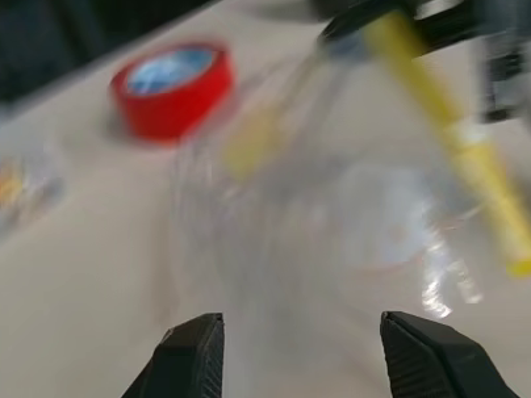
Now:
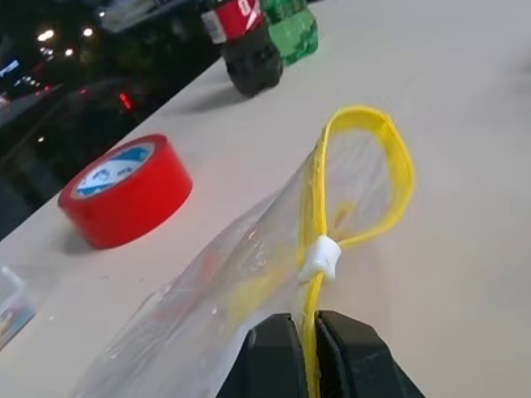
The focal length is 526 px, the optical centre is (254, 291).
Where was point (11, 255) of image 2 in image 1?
[52, 125]
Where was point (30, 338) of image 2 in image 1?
[61, 217]
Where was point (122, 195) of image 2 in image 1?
[173, 102]
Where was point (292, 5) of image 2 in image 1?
out of view
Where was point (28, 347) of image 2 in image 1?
[57, 225]
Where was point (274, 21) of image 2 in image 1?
out of view
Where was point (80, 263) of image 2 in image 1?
[119, 151]
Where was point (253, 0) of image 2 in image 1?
out of view
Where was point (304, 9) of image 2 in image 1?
out of view
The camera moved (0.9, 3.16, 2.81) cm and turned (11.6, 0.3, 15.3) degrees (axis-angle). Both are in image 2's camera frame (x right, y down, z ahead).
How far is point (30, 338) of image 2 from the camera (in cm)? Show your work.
Match in image 1: (61, 217)
Lens distortion: small
With the camera's turn undone = (61, 217) rotated by (-11.6, -0.3, -15.3) degrees = (59, 377)
Parallax in y = 377 − 338 = 39 px
Pixels from centre = 377 − 291 = 86 px
Depth = (focal length × move down − pixels from centre × move ahead) ÷ parallax = (526 × 3.16 − 86 × 2.81) ÷ 39 = (1662.16 − 241.66) ÷ 39 = 1420.5 ÷ 39 = 36.4 cm
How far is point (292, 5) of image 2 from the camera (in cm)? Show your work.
Match in image 1: out of view, so can't triangulate
Depth by eye ≈ 53.7 cm
